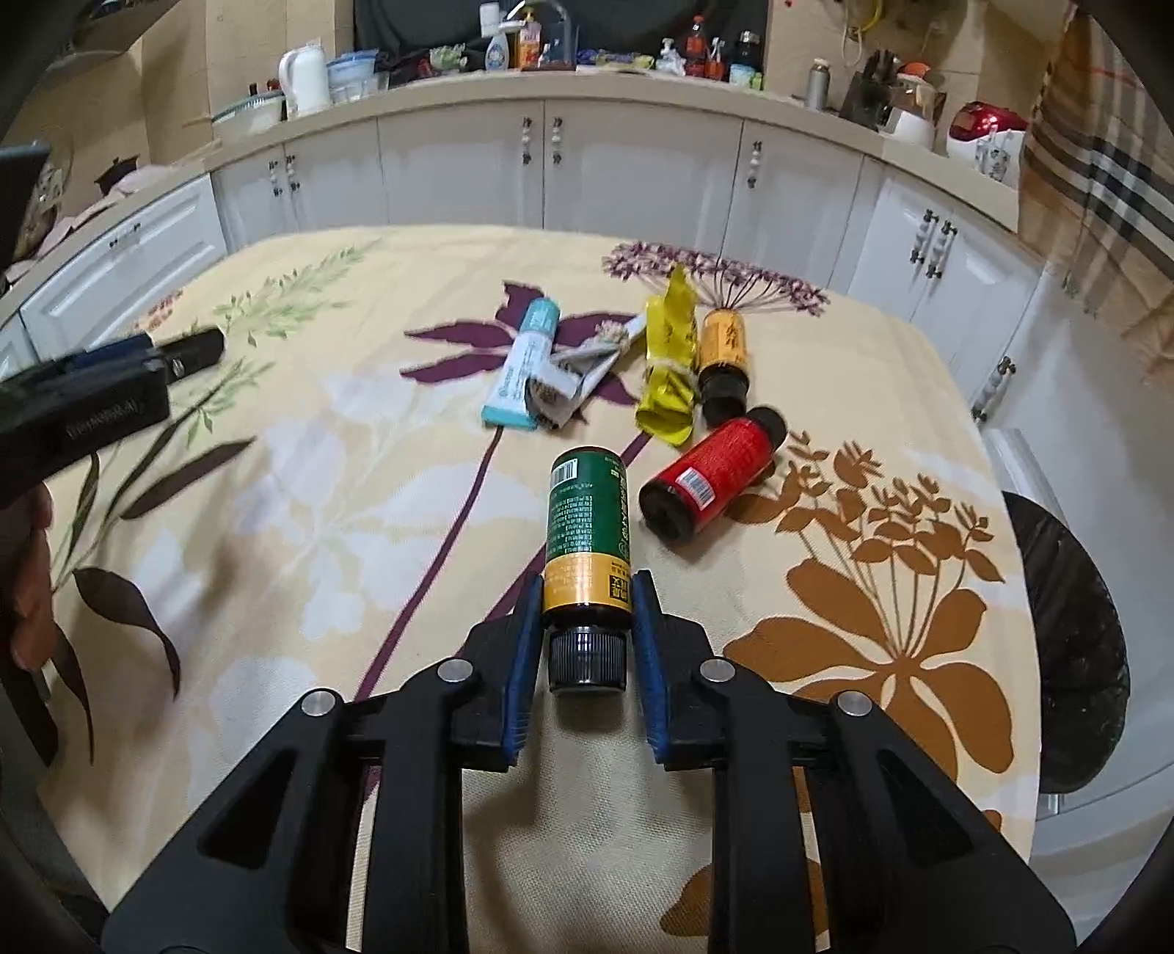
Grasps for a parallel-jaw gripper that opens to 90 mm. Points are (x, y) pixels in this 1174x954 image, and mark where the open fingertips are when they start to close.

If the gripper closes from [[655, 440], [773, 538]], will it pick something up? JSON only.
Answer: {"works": true}

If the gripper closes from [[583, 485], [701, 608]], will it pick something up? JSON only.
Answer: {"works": false, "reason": "slips"}

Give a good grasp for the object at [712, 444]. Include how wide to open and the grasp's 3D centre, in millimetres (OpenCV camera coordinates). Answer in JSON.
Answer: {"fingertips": [[680, 442], [769, 511]], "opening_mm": 45, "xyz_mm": [51, 1, 167]}

